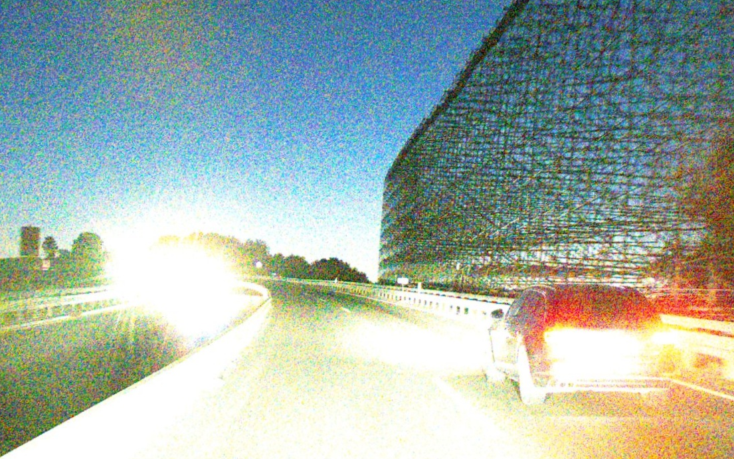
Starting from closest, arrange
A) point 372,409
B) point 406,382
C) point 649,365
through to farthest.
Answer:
point 649,365 → point 372,409 → point 406,382

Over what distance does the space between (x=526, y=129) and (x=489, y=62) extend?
17343mm

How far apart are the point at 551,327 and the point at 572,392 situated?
1056mm

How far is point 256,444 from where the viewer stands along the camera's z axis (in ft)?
32.0

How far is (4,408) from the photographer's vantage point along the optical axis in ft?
39.7

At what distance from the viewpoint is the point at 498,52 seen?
62.1 meters

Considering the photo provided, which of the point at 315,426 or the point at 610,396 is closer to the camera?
the point at 315,426

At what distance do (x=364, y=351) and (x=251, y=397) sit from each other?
8462 millimetres

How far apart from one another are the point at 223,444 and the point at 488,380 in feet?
23.4

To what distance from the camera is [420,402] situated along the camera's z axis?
13.2m

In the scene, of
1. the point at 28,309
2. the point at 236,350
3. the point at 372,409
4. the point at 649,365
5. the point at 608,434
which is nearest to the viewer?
the point at 608,434

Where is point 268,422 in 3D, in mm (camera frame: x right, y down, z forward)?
(-1029, 1921, 11188)

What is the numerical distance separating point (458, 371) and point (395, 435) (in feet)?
23.2

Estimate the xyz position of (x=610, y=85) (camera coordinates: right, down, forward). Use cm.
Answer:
(983, -553, 4340)

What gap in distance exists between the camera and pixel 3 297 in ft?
98.9

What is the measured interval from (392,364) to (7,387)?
6.75 meters

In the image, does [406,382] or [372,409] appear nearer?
[372,409]

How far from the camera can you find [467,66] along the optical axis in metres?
78.2

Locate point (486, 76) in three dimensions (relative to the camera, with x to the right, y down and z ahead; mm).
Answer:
(7444, -9089, 66861)

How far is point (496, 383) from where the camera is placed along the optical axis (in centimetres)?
1555

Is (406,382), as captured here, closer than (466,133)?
Yes

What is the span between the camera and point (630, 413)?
12.1m

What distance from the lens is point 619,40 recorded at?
40900 mm
